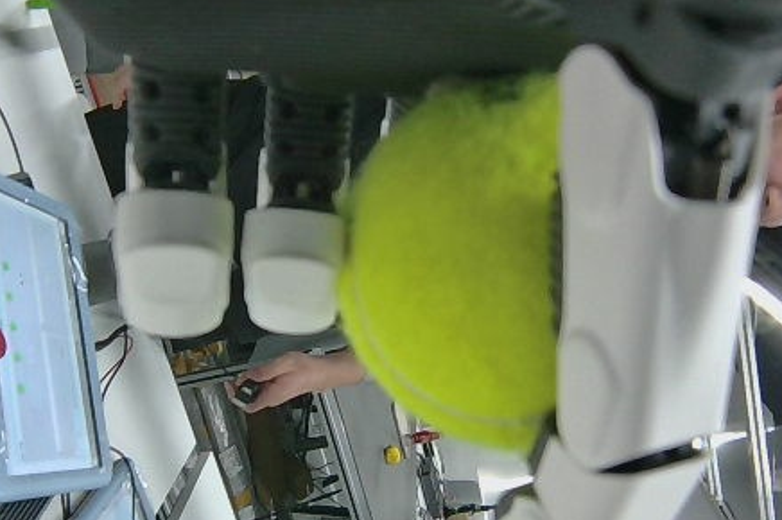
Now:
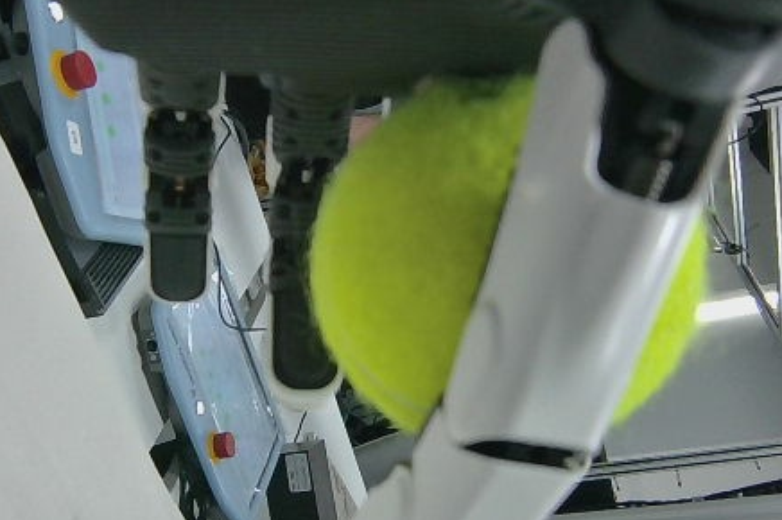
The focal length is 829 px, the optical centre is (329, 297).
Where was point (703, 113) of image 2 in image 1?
on the gripper
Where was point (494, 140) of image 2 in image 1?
moved
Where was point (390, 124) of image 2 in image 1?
moved
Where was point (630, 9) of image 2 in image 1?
on the gripper
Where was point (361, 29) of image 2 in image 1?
on the gripper
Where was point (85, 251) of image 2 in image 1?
out of view
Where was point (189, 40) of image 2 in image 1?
on the gripper
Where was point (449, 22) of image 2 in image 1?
on the gripper
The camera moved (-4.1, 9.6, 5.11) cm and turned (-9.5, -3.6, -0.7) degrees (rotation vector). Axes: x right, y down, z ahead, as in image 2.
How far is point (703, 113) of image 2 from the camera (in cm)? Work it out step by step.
Match in image 1: it moves with the camera, so can't triangulate
Depth by eye ≈ 7.7 cm
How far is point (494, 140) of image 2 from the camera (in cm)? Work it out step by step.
Match in image 1: it moved, so can't triangulate
Depth by eye ≈ 10.3 cm
